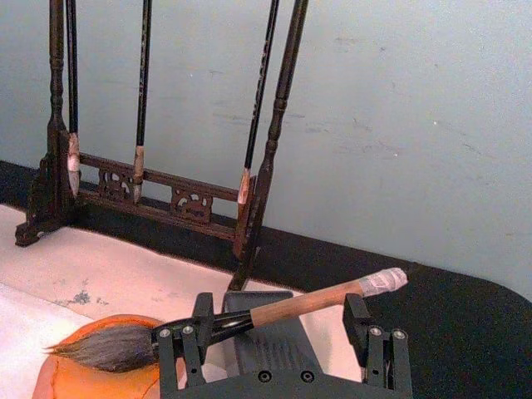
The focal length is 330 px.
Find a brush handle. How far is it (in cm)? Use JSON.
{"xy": [386, 280], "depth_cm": 23.0}
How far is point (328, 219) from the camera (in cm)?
51.3
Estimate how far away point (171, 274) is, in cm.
36.9
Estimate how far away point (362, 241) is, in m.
0.513
